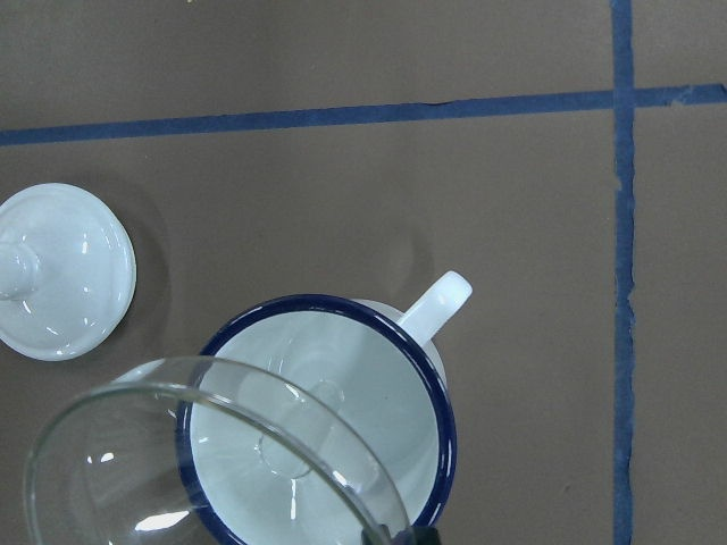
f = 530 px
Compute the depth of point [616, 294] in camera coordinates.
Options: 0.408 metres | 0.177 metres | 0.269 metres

0.269 metres

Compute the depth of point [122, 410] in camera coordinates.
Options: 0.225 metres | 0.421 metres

0.225 metres

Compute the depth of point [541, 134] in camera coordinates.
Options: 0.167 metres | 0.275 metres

0.275 metres

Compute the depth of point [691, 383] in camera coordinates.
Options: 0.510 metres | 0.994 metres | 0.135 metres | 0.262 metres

0.262 metres

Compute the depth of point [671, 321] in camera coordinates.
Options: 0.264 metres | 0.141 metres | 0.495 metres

0.264 metres

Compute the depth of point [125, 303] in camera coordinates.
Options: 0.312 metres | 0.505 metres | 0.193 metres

0.312 metres

